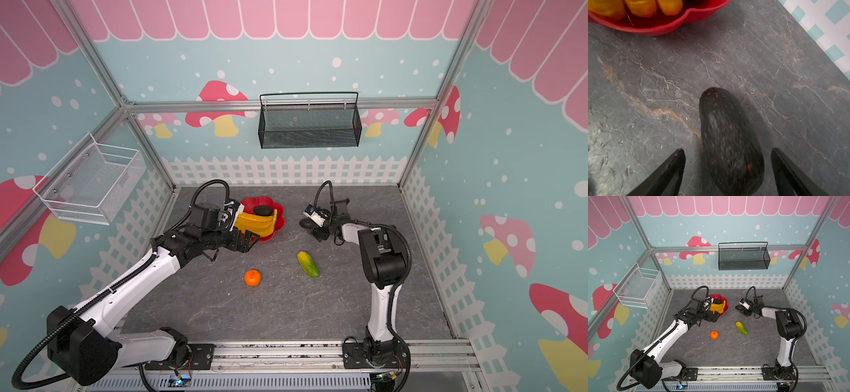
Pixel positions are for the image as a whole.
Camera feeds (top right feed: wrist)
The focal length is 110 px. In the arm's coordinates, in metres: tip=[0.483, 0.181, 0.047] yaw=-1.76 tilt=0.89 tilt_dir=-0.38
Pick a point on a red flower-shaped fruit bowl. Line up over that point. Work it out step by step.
Red flower-shaped fruit bowl: pixel (659, 28)
Spot straight below the gripper: (726, 156)
Gap right in the picture ≈ -0.068 m
Gap up in the picture ≈ 0.101 m
Picture right, in the arm's axes = (cos(yaw), sin(yaw)) = (cos(-1.76), sin(-1.76)) = (-0.188, -0.982)
Picture up, in the arm's axes = (-sin(yaw), cos(yaw)) = (0.982, -0.188)
Move = gap right × picture right + gap up × picture up = -0.068 × (-0.188, -0.982) + 0.101 × (0.982, -0.188) = (0.112, 0.048) m
Goal = tip + move = (0.483, 0.181) + (0.112, 0.048) = (0.595, 0.229) m
Distance to move = √(0.112² + 0.048²) = 0.122 m
Lined up before the move (within 0.02 m)? 0.122 ≥ 0.02, so no
